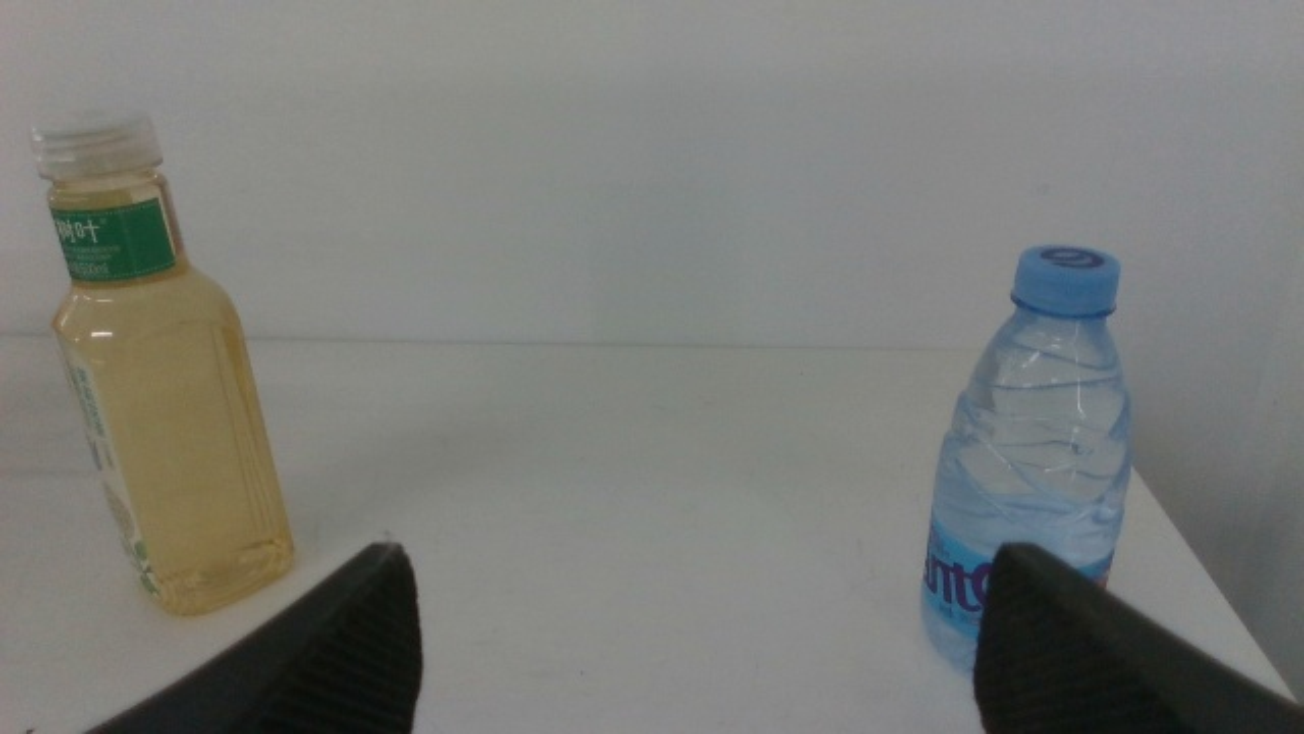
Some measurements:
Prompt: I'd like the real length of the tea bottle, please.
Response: That's around 20.5 cm.

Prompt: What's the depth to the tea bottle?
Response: It's about 35.4 cm away.

